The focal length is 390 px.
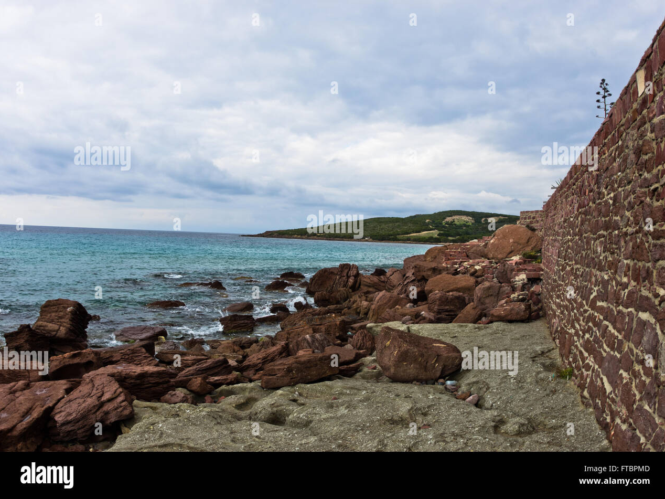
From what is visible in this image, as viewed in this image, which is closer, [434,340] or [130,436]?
[130,436]

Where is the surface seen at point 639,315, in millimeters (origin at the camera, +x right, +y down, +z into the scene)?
(2991, 639, 3772)

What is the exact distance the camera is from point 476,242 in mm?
19435

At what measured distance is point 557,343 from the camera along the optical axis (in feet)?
26.2

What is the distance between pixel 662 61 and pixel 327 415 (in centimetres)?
574

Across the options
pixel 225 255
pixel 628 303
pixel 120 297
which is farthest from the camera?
pixel 225 255

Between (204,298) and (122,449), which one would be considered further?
(204,298)

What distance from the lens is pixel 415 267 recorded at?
18.6 m

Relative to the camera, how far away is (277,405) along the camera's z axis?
6596 millimetres

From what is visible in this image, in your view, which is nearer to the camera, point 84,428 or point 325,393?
point 84,428

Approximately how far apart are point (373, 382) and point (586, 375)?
3.76 meters

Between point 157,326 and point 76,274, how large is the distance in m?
25.2

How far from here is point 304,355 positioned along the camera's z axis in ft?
28.7

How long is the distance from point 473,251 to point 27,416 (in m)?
16.7

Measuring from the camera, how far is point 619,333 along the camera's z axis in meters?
4.28

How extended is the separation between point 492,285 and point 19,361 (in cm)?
1279

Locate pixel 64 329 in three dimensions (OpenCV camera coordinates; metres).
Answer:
(-8.81, 2.62, 12.86)

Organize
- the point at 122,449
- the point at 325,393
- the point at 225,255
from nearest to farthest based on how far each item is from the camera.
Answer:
1. the point at 122,449
2. the point at 325,393
3. the point at 225,255

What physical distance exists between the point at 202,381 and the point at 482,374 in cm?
557

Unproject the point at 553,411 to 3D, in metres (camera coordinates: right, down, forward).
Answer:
(3.15, 2.31, 5.53)

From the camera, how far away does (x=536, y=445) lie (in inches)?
184

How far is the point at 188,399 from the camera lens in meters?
7.31

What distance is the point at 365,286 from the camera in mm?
25251
